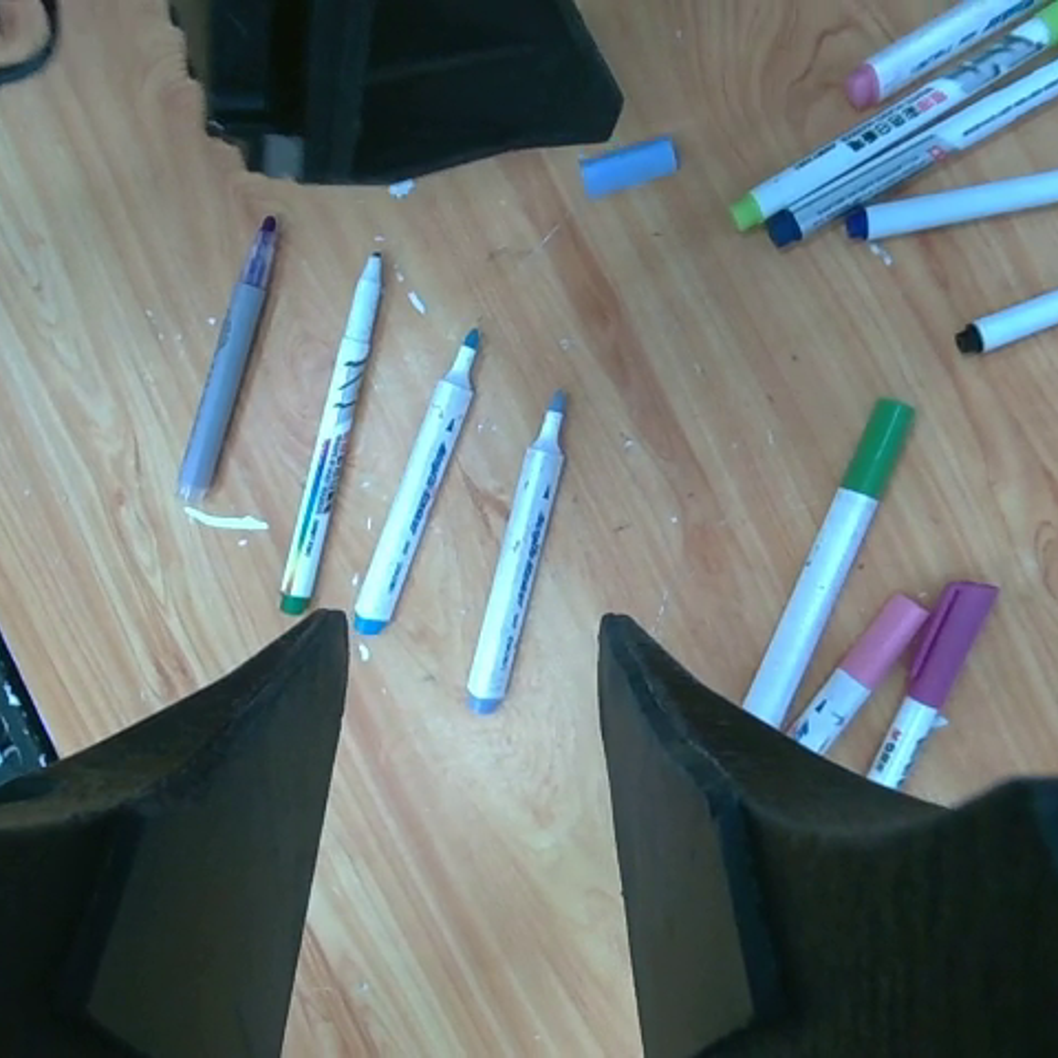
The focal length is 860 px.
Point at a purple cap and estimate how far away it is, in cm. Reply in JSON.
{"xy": [951, 629], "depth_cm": 26.2}
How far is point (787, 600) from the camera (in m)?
0.280
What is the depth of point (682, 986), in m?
0.084
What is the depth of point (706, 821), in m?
0.073
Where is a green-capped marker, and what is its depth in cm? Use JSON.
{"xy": [882, 439], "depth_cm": 26.3}
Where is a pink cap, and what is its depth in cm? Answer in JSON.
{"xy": [902, 616], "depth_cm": 26.5}
